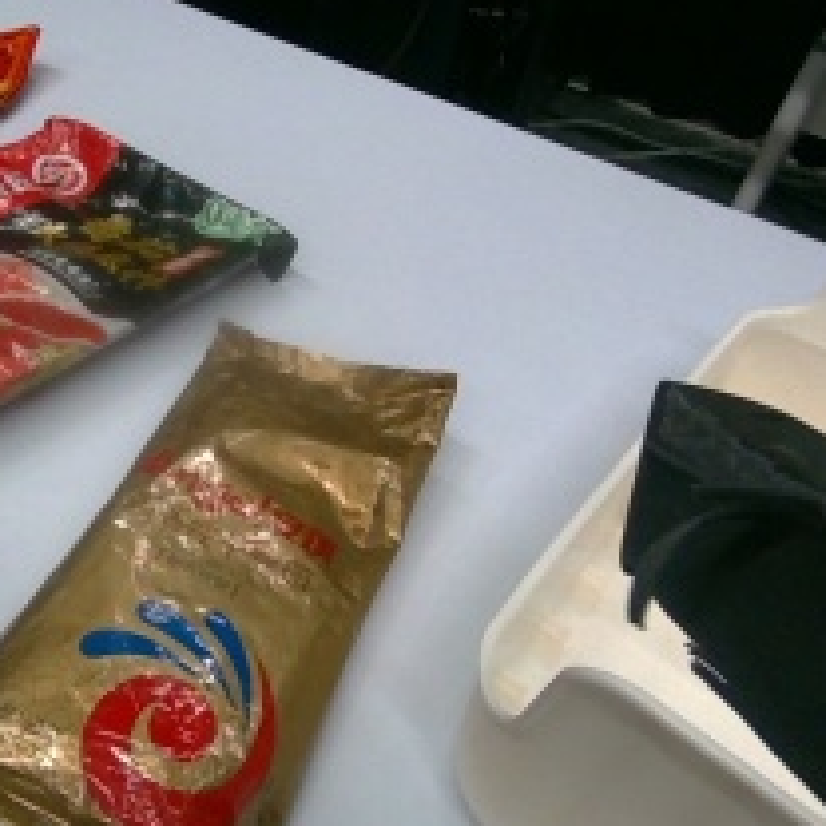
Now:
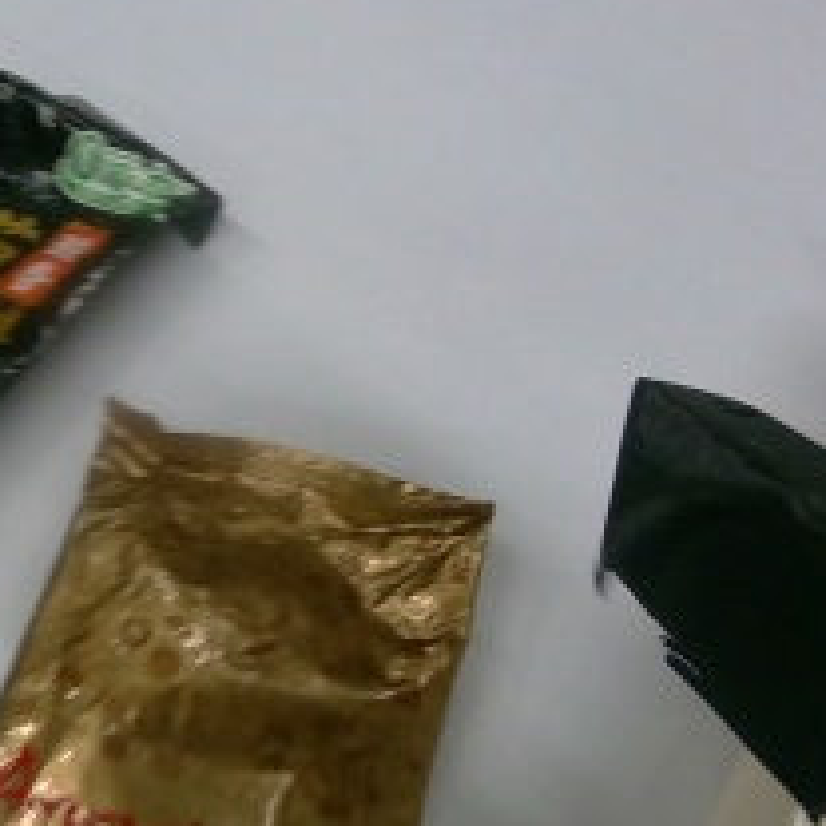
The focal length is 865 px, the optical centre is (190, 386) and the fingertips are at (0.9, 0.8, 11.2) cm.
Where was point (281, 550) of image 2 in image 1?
[323, 402]
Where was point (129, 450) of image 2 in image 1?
[231, 345]
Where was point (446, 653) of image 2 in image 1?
[422, 455]
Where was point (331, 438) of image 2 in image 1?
[358, 356]
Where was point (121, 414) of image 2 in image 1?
[229, 327]
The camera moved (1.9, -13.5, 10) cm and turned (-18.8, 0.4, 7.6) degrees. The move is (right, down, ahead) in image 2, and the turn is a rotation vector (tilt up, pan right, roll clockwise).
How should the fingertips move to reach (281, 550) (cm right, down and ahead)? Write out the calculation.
In image 1: (323, 402)
Lens distortion: small
With the camera's turn undone = (323, 402) rotated by (18.8, -0.4, -7.6) degrees = (305, 91)
Shift in y = 91 − 550 = -459 px
Pixels from centre = 91 − 386 = -295 px
Depth = (focal length × move down − pixels from centre × move ahead) / shift = (865 × (-13.5) − (-295) × 10) / (-459) = (-11677.5 − (-2950)) / (-459) = -8727.5 / (-459) = 19.0 cm
Right of the camera = (x − centre x) × depth / focal length = (281 − 190) × 19.0 / 865 = 2.0 cm
Down from the camera = (y − centre y) × depth / focal length = (550 − 386) × 19.0 / 865 = 3.6 cm
Offset = (right, down, depth) − fingertips = (2.0, 3.6, 19.0) − (0.9, 0.8, 11.2) = (1.1, 2.8, 7.8) cm
Between the fingers? no
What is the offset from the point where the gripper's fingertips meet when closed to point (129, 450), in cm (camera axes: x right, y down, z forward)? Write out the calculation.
In image 1: (231, 345)
Lens distortion: small
With the camera's turn undone = (231, 345) rotated by (18.8, -0.4, -7.6) degrees = (202, 41)
Shift in y = 41 − 450 = -409 px
Pixels from centre = 41 − 386 = -345 px
Depth = (focal length × move down − pixels from centre × move ahead) / shift = (865 × (-13.5) − (-345) × 10) / (-409) = (-11677.5 − (-3450)) / (-409) = -8227.5 / (-409) = 20.1 cm
Right of the camera = (x − centre x) × depth / focal length = (129 − 190) × 20.1 / 865 = -1.4 cm
Down from the camera = (y − centre y) × depth / focal length = (450 − 386) × 20.1 / 865 = 1.5 cm
Offset = (right, down, depth) − fingertips = (-1.4, 1.5, 20.1) − (0.9, 0.8, 11.2) = (-2.3, 0.7, 8.9) cm
Between the fingers? no
